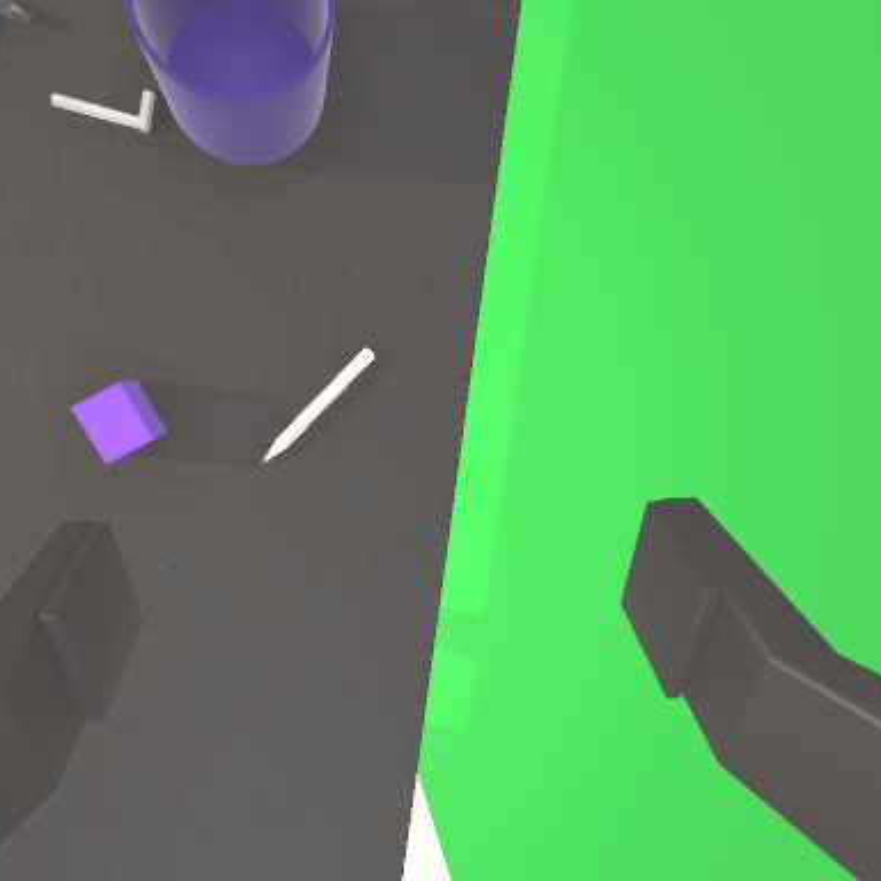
What's the range from the camera to the block located at (120, 420)? A rough figure will do. Don't use digits.
Answer:
thirty-one centimetres
Current distance from fingertips to the hex key located at (111, 113)? A rough figure will do. Don't use digits.
Answer:
thirty-three centimetres
How far forward until the jaws are level with the pen located at (320, 402)? A rough figure will do. Don't use digits.
Answer:
twenty-four centimetres
The gripper tips — how far from the mug located at (239, 65)? A rough figure will do. Don't use digits.
Answer:
thirty-three centimetres
right of the claw: the block located at (120, 420)?
Answer:
no
Tell me the along-axis distance from the gripper's tips to the spot at pixel (186, 716). A rough figure will do. Don't use digits.
Answer:
sixteen centimetres
How big is the sideways gap from the hand to the pen located at (320, 402), and which way? A rough figure will do. Don't use digits.
Answer:
left: three centimetres
